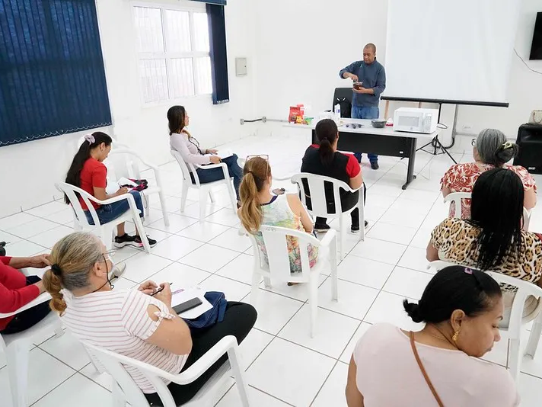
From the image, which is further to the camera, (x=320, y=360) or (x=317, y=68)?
(x=317, y=68)

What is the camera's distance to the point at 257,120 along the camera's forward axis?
7.57 meters

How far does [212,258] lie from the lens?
3.22 m

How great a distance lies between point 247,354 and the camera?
7.19 ft

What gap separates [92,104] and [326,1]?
3930 millimetres

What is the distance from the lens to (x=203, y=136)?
657 cm

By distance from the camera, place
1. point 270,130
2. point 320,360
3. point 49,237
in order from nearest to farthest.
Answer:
point 320,360
point 49,237
point 270,130

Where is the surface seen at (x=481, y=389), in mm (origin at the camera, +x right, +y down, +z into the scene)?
(532, 471, 1024)

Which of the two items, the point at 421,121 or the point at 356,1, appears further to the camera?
the point at 356,1

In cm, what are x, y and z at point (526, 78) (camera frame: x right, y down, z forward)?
(336, -165, 534)

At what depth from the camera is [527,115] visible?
17.9 ft

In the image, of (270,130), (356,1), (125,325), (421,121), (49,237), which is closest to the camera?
(125,325)

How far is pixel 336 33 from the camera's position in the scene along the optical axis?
6.36 meters

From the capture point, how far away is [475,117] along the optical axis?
5.79m

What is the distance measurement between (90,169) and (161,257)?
35.0 inches

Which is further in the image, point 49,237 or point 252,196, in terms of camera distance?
point 49,237

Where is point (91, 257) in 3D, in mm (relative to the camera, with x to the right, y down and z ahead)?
(-640, 192, 1409)

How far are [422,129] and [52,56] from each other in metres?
4.06

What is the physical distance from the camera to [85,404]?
1.92 metres

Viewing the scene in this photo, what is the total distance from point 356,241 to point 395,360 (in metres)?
2.40

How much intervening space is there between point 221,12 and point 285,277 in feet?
17.3

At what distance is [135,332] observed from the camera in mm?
1339

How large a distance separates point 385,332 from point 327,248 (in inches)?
46.5
